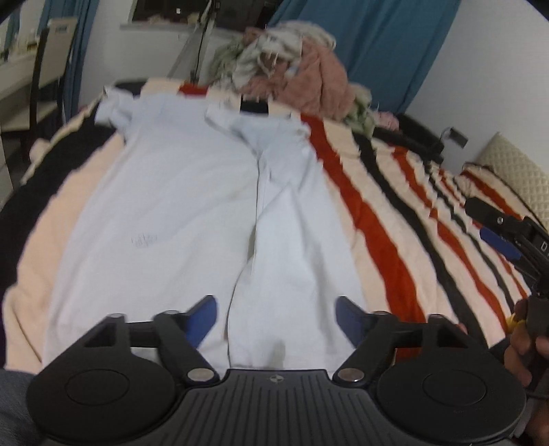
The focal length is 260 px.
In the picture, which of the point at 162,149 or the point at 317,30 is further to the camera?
the point at 317,30

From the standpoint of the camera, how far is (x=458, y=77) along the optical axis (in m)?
1.287

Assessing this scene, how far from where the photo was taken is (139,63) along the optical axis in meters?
1.248

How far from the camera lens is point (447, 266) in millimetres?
503

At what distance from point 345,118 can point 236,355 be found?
1.520 m

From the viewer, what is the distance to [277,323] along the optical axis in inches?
9.99

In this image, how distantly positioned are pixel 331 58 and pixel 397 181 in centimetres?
94.8

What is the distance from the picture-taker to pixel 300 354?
0.780 ft

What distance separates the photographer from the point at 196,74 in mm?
1269

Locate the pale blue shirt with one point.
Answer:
(192, 213)

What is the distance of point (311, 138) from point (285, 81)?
2.385 feet

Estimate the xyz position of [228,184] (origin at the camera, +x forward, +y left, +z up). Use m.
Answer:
(0.384, 0.075, 0.084)

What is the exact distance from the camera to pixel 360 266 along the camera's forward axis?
0.371 m

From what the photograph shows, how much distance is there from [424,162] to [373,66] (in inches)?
46.27

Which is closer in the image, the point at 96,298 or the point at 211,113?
the point at 96,298

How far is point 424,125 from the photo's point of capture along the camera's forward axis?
1.690m

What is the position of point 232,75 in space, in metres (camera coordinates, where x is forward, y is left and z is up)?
(1.177, 0.244, 0.900)

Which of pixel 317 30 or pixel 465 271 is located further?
pixel 317 30
